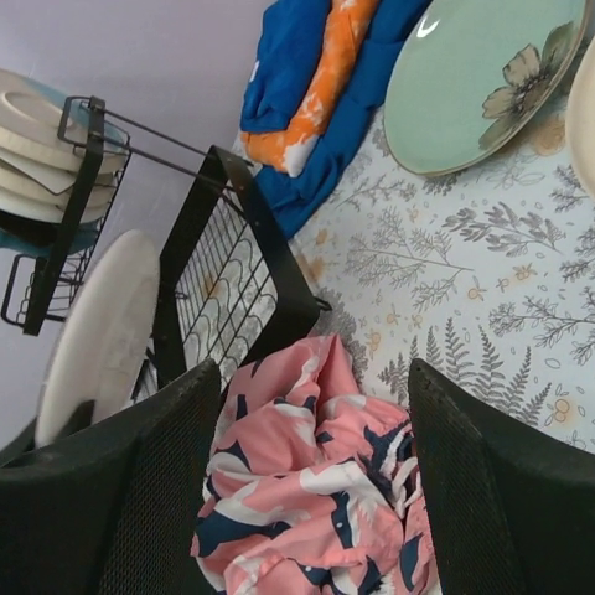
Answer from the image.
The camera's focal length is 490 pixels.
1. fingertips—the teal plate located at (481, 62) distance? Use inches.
about 14.3 in
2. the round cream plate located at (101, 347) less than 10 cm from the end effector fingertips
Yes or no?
no
